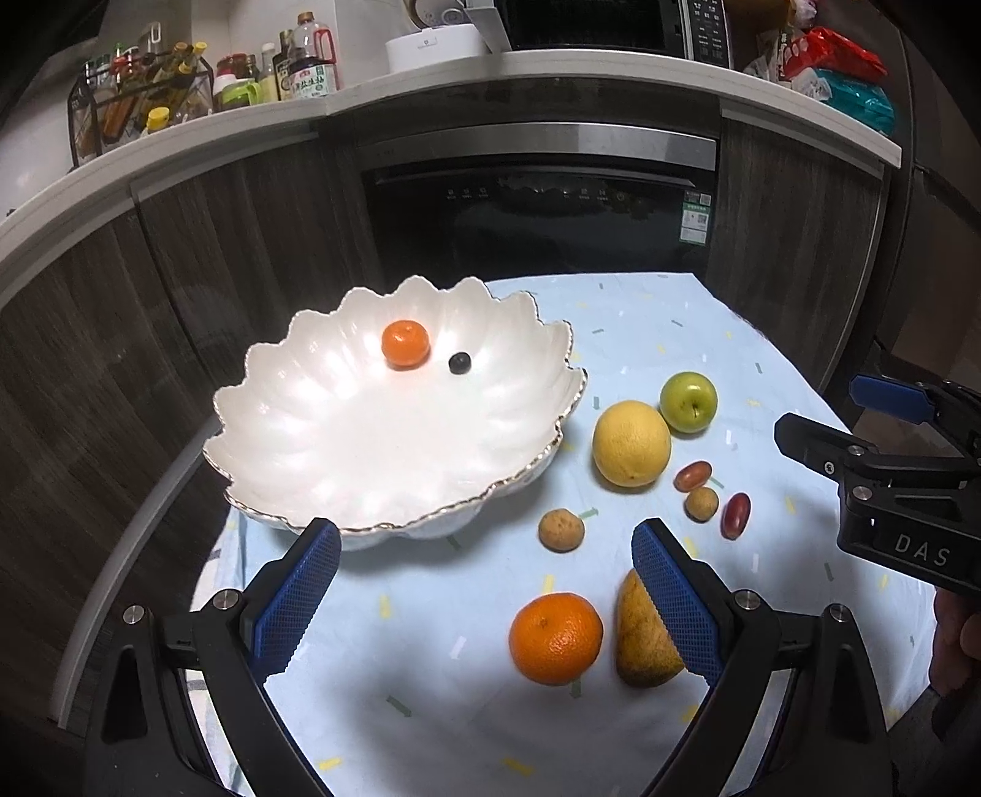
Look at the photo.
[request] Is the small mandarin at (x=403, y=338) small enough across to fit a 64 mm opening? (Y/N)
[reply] Y
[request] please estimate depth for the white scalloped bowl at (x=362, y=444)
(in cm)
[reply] 28.9 cm
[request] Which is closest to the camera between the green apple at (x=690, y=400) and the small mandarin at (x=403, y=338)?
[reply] The green apple
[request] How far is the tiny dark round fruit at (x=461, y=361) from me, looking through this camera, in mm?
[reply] 335 mm
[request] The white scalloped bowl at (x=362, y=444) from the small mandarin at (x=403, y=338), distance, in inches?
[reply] 4.1 in
